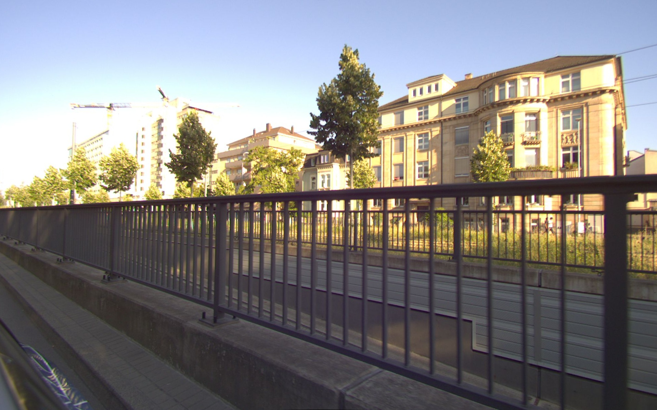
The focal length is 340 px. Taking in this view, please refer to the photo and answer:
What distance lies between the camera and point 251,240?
1259cm

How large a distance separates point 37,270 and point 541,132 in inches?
1598

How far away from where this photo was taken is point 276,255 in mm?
9969

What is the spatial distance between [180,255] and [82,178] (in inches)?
898

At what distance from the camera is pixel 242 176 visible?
225 ft

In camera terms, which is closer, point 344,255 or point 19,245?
point 344,255

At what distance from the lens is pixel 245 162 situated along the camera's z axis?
59.1 meters

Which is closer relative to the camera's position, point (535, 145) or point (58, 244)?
point (58, 244)

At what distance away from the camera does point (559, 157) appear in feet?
113

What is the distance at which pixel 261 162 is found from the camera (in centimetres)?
5534

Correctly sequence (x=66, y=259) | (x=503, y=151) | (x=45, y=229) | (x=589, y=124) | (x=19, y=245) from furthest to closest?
(x=589, y=124), (x=503, y=151), (x=19, y=245), (x=45, y=229), (x=66, y=259)

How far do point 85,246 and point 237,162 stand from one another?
2638 inches

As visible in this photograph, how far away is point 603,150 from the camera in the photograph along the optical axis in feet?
106

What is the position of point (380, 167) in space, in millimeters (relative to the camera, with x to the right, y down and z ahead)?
(8141, -5059, 48948)

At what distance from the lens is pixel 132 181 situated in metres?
24.4

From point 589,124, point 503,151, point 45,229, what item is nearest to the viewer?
point 45,229

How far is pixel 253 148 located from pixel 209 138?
4288cm

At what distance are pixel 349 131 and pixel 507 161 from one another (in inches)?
610

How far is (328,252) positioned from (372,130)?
4276 mm

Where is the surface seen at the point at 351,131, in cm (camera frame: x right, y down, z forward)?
(82, -204, 981)

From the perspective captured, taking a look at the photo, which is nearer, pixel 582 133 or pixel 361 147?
pixel 361 147

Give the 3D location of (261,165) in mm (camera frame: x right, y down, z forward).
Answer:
(-9991, -6113, 55263)

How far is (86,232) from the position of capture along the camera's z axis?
5.22m
